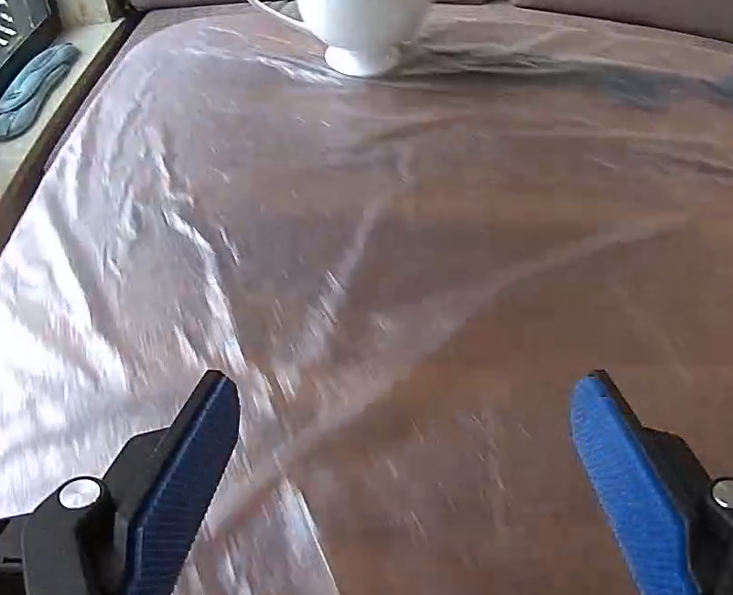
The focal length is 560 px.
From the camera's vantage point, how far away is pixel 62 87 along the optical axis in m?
1.11

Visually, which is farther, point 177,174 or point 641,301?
point 177,174

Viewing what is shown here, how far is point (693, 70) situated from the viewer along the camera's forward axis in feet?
1.08

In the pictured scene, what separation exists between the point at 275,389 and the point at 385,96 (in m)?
0.18

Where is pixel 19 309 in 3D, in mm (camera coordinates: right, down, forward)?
(-157, 9, 219)

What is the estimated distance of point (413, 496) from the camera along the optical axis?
0.579 feet

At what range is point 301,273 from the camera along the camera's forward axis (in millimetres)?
230

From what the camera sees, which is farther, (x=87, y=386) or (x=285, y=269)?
(x=285, y=269)

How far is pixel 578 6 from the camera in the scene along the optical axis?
1.23m

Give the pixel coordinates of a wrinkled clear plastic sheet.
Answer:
[408,235]

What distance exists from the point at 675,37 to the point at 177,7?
1343mm

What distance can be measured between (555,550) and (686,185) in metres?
0.20

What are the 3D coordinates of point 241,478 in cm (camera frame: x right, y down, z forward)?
(-4.3, 6.2, 18.0)

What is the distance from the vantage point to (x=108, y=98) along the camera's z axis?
1.019ft

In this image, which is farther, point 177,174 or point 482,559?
point 177,174

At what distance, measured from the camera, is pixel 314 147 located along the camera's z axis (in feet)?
0.91

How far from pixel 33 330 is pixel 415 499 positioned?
0.17 m

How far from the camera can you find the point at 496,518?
171 mm
